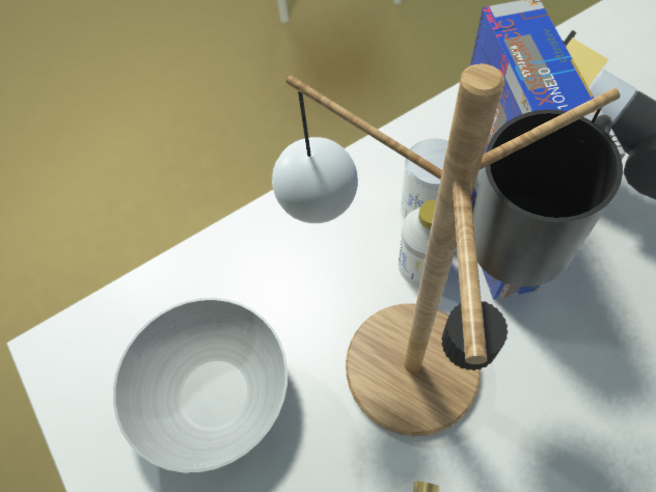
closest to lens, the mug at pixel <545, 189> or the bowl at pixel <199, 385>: the mug
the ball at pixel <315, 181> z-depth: 414 millimetres
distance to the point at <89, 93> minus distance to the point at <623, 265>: 1062 millimetres
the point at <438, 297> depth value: 472 millimetres
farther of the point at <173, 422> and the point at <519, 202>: the point at <173, 422>
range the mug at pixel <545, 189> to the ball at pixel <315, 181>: 181 millimetres
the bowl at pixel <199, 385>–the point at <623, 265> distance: 547 millimetres
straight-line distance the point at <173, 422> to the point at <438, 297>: 364 millimetres
